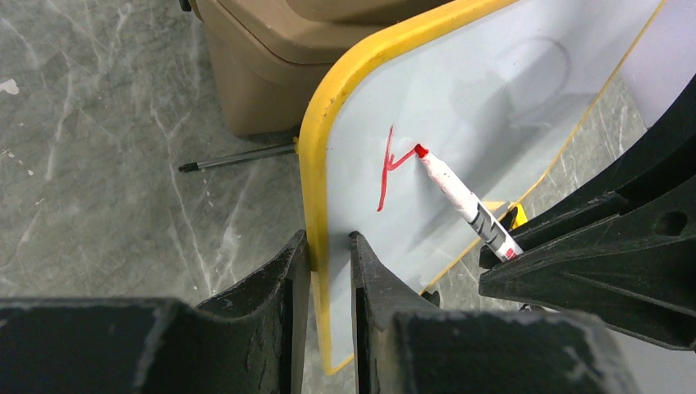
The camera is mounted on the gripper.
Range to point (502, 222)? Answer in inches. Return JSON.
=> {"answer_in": 16.2}
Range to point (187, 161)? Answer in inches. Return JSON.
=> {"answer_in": 11.3}
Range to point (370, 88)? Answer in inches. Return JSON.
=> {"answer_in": 4.0}
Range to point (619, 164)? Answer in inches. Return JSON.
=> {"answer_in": 5.5}
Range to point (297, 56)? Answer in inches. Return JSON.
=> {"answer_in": 5.6}
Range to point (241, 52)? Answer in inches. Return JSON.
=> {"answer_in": 6.0}
